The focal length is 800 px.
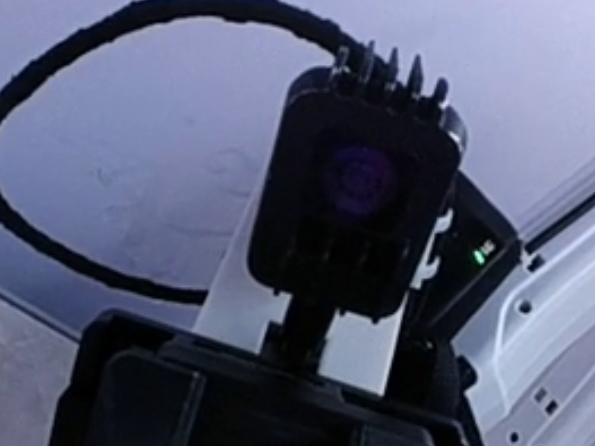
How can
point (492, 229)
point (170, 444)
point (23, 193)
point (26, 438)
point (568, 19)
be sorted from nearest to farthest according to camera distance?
1. point (170, 444)
2. point (492, 229)
3. point (26, 438)
4. point (568, 19)
5. point (23, 193)

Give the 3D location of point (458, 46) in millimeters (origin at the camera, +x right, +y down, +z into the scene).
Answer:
(127, -139, 613)

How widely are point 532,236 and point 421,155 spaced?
0.19 meters

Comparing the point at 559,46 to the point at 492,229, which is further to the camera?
the point at 559,46

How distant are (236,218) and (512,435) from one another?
12.00 inches

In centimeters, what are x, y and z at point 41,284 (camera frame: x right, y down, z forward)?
(-22.8, 5.2, 68.8)

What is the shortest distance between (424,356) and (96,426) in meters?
0.15

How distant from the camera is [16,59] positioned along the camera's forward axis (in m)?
0.63

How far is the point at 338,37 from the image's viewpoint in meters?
0.18

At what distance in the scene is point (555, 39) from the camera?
23.89 inches

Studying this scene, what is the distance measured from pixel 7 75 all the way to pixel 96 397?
0.53 metres

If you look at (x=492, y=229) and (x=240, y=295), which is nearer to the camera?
(x=240, y=295)

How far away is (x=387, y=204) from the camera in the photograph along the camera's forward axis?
15.8cm

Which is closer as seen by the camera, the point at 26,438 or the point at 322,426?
the point at 322,426

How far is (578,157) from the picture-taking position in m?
0.64

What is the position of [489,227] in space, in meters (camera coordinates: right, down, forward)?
(0.067, 0.001, 0.276)

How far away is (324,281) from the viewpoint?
0.17m

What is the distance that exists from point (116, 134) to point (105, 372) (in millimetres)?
501

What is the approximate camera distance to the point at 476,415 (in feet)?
1.02

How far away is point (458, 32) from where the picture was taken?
1.998ft

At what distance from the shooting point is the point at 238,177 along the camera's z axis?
652mm

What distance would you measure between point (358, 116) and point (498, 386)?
20.0 cm

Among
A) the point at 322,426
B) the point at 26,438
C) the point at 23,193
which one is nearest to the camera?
the point at 322,426
